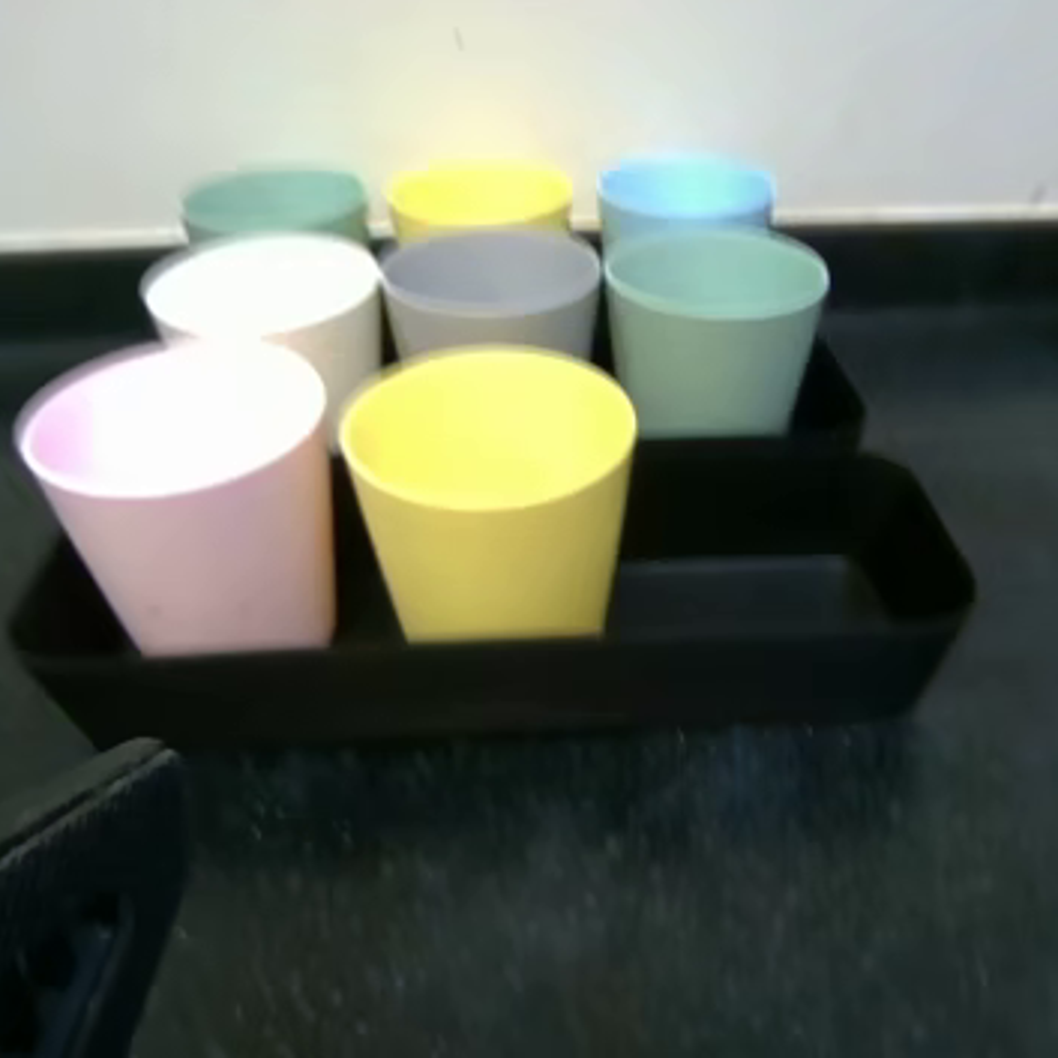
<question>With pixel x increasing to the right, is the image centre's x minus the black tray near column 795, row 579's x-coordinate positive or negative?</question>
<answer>negative</answer>
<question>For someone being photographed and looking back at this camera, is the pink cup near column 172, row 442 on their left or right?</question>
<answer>right</answer>
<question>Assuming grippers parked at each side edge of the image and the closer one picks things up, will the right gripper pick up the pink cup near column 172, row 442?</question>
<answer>no</answer>
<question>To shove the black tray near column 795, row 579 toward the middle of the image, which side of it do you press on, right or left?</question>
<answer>right</answer>
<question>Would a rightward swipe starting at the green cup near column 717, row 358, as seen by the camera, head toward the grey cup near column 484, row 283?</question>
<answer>no</answer>
